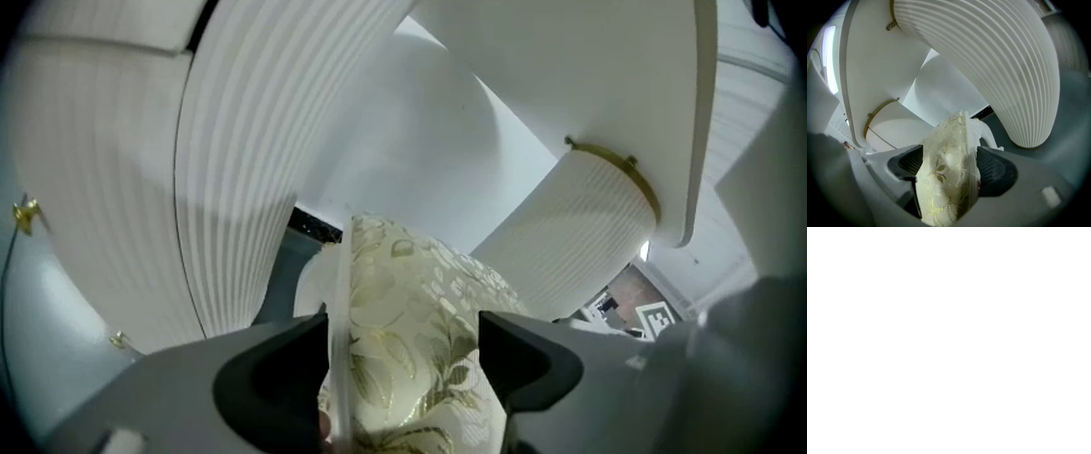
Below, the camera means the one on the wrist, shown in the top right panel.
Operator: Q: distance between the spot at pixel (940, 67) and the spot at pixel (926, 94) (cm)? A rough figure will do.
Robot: Approximately 26 centimetres.
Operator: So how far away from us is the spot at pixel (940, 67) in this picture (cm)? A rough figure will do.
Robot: Approximately 43 centimetres.
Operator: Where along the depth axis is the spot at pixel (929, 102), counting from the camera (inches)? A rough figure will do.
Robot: Approximately 25 inches.
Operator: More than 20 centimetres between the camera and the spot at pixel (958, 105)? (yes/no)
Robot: Yes.
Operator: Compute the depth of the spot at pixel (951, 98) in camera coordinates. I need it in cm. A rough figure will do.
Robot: Approximately 57 centimetres.
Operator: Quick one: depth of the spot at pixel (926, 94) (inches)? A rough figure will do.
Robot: Approximately 23 inches.
